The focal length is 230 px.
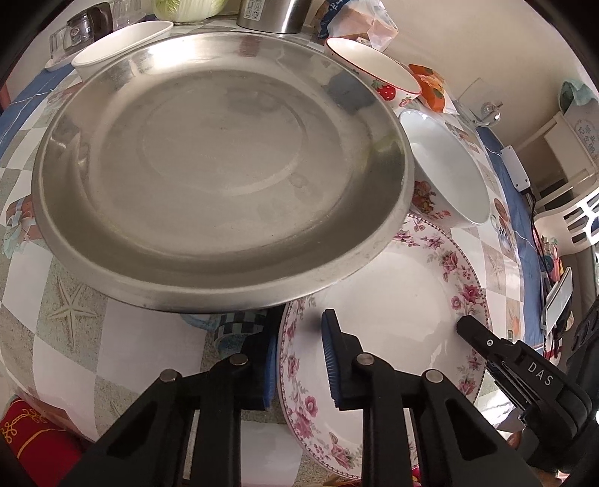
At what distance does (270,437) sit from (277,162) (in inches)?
6.42

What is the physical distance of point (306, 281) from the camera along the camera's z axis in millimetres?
72

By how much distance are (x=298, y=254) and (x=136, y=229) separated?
0.268 ft

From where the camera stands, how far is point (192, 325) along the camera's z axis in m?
0.112

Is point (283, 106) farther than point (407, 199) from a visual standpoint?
Yes

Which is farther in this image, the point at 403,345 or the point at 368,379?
the point at 403,345

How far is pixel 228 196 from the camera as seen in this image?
11.2 centimetres

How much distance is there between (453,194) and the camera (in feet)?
0.593

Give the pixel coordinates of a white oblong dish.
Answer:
[120, 44]

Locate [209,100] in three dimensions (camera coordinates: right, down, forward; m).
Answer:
(-0.065, -0.114, 0.128)

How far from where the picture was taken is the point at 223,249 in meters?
0.103

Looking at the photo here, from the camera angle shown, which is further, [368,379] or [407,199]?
[407,199]

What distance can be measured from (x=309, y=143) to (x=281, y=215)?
0.198 feet

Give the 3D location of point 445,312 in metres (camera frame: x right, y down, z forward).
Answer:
(0.119, 0.045, 0.155)

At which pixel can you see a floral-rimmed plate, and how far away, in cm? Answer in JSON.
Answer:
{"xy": [393, 300], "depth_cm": 14.5}

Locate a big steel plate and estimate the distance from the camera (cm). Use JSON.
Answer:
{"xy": [221, 168], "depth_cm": 11.6}

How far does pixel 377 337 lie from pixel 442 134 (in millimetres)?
199

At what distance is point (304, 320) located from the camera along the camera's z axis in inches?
4.74

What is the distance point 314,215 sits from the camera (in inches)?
4.77

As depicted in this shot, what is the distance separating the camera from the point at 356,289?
5.44 inches
